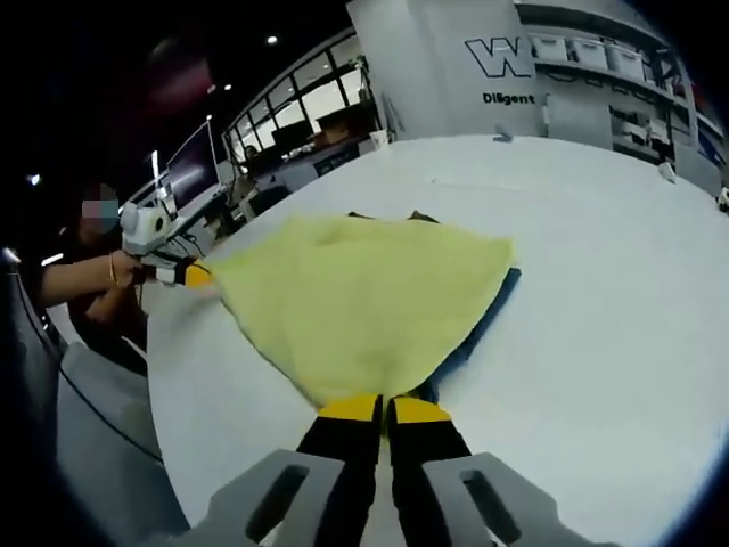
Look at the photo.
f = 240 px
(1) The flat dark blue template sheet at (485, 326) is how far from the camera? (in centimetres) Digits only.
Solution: 16.9
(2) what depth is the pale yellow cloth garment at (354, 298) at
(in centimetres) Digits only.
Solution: 20.9
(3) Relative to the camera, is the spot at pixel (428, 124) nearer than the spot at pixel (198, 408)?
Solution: no
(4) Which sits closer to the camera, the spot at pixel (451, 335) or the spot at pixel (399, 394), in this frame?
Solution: spot at pixel (399, 394)
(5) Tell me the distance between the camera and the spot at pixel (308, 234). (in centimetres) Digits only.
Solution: 35.3
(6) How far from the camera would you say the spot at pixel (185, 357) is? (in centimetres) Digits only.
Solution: 24.8
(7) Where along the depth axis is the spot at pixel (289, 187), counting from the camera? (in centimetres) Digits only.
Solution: 250.0
